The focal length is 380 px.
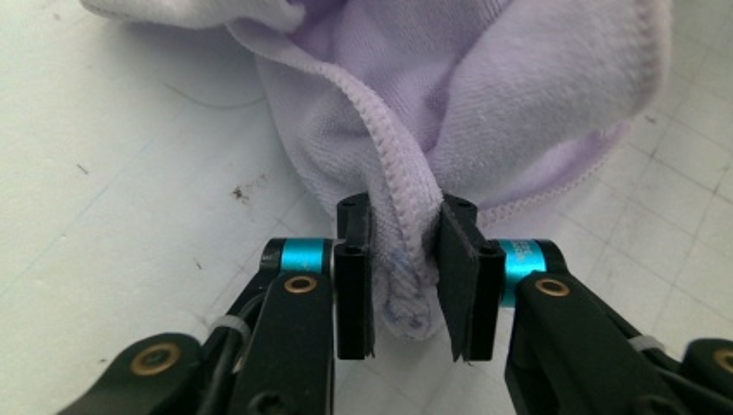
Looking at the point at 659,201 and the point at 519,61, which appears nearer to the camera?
the point at 519,61

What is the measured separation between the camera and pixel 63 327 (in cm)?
11.5

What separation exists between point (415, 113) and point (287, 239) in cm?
5.4

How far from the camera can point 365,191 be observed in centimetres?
9.8

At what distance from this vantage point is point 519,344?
0.238 ft

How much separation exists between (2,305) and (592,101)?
176 mm

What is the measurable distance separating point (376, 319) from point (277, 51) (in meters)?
0.081

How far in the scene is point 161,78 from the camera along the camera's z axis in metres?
0.142

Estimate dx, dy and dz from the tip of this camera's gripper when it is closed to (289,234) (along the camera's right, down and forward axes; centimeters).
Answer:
(-3.5, 0.1, 1.0)

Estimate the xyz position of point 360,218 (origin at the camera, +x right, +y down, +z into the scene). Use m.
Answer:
(-0.001, 0.002, 0.084)

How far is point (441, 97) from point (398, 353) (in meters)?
0.077

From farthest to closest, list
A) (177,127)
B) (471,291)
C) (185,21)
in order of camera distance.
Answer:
(177,127), (185,21), (471,291)

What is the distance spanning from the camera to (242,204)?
127 mm

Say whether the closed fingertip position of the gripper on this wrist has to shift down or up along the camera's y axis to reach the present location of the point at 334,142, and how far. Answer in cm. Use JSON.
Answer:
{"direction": "up", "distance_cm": 2.5}

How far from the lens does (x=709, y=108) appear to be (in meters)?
0.141

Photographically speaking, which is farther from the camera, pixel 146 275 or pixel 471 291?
pixel 146 275

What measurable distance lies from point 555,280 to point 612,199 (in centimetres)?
7.6

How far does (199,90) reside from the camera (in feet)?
0.459

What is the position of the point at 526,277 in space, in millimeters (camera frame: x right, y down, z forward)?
(32, 14, 75)

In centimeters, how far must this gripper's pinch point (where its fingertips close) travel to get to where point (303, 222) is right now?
3.1

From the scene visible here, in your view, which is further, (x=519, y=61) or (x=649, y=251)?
(x=649, y=251)

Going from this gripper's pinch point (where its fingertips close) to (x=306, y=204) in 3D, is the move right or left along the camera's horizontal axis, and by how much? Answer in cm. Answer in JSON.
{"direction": "left", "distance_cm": 2.9}

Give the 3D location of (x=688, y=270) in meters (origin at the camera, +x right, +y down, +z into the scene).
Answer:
(0.106, 0.021, 0.122)

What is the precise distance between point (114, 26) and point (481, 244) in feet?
0.539

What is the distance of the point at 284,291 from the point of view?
0.227ft

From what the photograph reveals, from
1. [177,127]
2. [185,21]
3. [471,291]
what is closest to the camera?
[471,291]

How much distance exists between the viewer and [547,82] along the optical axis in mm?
84
